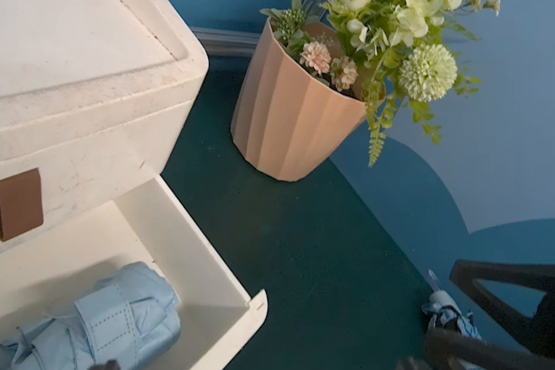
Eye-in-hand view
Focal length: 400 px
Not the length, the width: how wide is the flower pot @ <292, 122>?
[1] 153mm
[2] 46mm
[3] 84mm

[1] 153mm

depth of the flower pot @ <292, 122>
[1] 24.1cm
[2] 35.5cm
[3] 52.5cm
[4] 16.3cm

[3] 52.5cm

